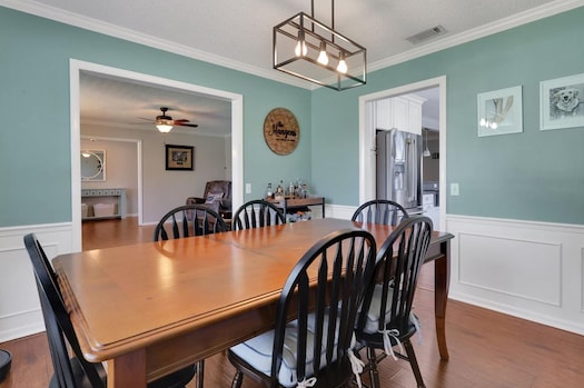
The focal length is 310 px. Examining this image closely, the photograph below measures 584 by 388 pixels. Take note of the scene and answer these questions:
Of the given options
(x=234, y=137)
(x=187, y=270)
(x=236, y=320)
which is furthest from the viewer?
(x=234, y=137)

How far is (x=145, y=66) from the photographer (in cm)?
272

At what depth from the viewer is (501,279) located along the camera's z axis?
9.35 ft

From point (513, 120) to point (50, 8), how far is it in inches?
151

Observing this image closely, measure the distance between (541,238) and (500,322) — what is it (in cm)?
75

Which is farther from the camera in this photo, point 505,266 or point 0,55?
point 505,266

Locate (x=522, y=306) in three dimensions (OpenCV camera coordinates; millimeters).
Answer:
(1883, 921, 2742)

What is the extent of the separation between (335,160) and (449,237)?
2.23 meters

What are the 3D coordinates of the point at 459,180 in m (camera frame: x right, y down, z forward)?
(1.57, -0.13, 3.05)

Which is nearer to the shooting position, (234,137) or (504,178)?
(504,178)

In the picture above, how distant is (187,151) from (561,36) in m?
7.42

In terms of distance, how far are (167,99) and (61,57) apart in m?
2.52

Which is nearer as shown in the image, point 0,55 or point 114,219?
point 0,55

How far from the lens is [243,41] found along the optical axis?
2.88 meters

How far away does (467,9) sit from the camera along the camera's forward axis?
2494mm

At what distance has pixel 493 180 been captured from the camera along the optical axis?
9.38 ft

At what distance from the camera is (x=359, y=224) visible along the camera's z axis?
2.40 m

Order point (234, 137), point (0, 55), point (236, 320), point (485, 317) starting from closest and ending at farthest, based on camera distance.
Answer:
point (236, 320) → point (0, 55) → point (485, 317) → point (234, 137)

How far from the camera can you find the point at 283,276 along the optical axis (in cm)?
117

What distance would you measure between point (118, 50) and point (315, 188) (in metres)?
2.80

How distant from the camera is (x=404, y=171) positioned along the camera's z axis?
4.31 m

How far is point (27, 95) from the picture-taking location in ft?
6.98

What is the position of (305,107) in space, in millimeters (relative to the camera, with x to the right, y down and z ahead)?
(165, -1203, 4226)
